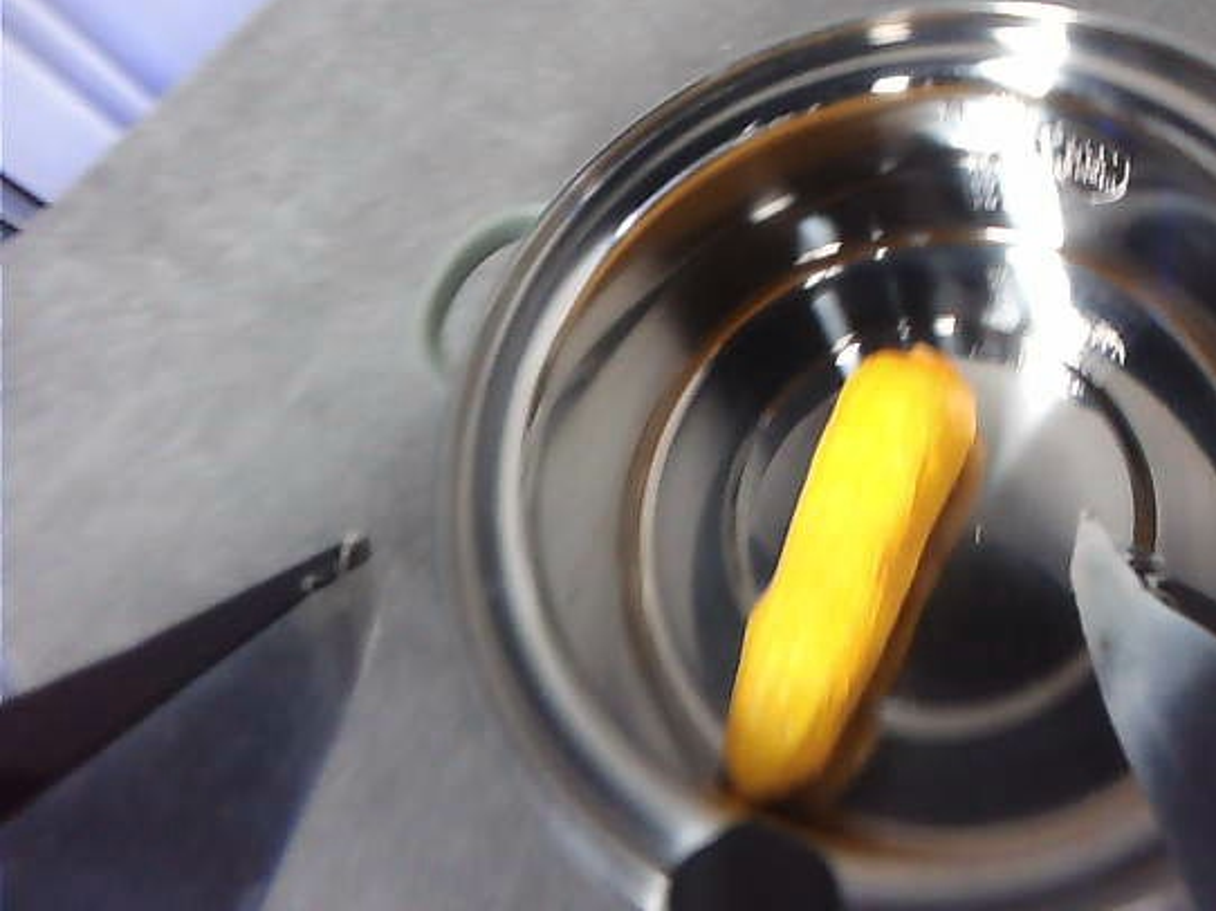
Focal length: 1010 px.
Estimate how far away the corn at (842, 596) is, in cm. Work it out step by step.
Actual size ≈ 13.3 cm
Endpoints: (761, 802), (939, 353)
Size in the image = √((939 − 761)² + (802 − 353)²) = 483 px
Depth = focal length × actual size ÷ size in the image = 1010 × 13.3 ÷ 483 = 27.8 cm
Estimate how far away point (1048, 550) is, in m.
0.32
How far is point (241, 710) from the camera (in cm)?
9.8
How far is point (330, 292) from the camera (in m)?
0.50
